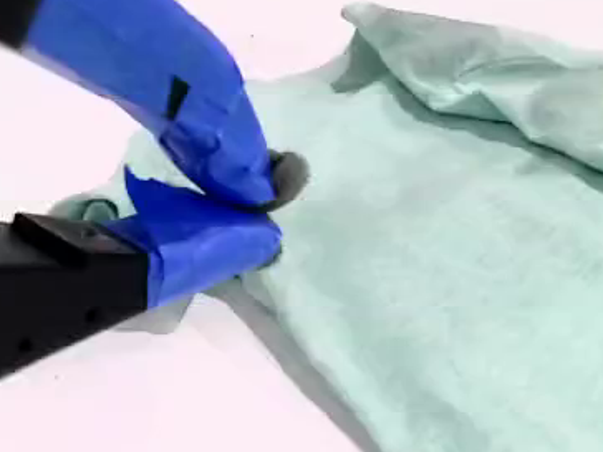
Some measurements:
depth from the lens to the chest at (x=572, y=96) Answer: Around 23.4 cm.
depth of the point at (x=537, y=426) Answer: Around 12.5 cm.
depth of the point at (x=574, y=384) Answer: Around 13.3 cm.
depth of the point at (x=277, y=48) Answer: Around 36.3 cm.
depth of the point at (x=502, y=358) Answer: Around 14.1 cm.
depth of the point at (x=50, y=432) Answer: Around 14.9 cm.
